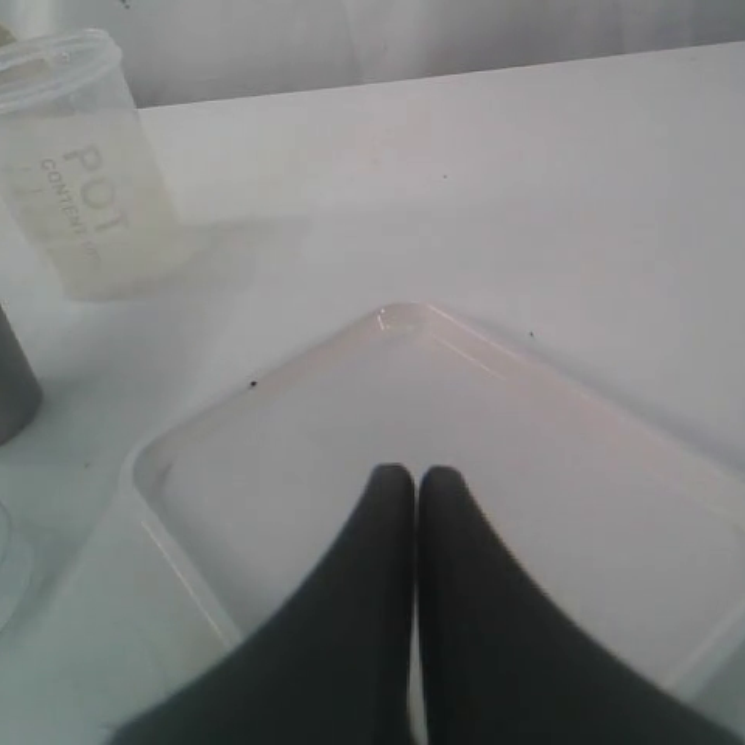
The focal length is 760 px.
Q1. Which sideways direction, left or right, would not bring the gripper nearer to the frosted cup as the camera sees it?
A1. Right.

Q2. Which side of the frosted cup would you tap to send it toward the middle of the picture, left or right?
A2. Left.

